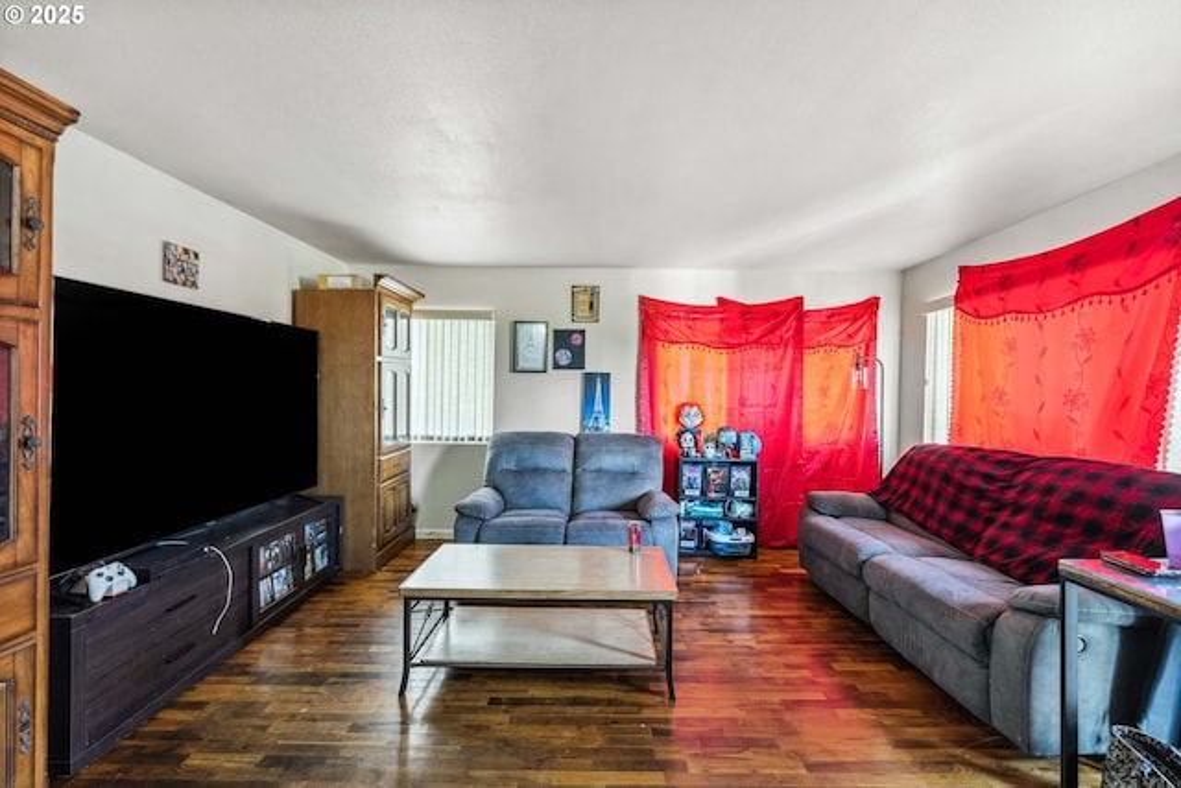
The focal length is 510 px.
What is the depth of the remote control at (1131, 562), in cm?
150.8
